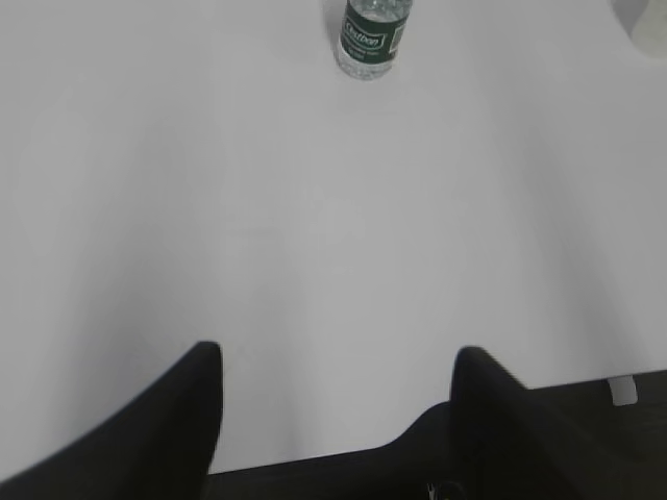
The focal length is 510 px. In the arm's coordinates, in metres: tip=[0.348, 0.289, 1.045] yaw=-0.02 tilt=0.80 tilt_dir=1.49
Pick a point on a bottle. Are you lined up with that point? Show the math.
Bottle: pixel (373, 23)
Where the gripper would land, going straight down: (314, 435)
Offset right in the image ≈ 0.041 m
Offset up in the image ≈ 0.328 m
Image right, in the arm's axes = (cos(yaw), sin(yaw)) = (cos(-0.02), sin(-0.02)) = (1.000, -0.020)
Image up, in the arm's axes = (-sin(yaw), cos(yaw)) = (0.020, 1.000)
Move = offset right × image right + offset up × image up = 0.041 × (1.000, -0.020) + 0.328 × (0.020, 1.000) = (0.048, 0.327) m
New position = tip + move = (0.348, 0.289) + (0.048, 0.327) = (0.396, 0.616) m
Length of the move = √(0.048² + 0.327²) = 0.331 m
Lined up (within 0.02 m)? 0.331 ≥ 0.02, so no
